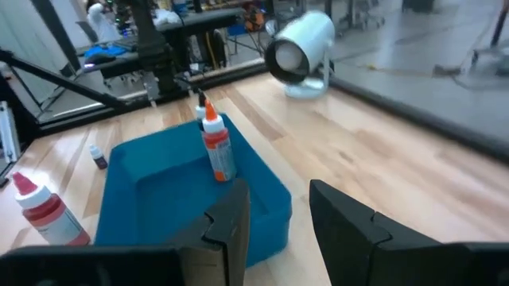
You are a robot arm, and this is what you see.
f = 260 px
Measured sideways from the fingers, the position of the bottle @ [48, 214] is 239 mm to the left.
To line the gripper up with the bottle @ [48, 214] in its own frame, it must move 116 mm down.
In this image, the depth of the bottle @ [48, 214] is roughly 283 mm.
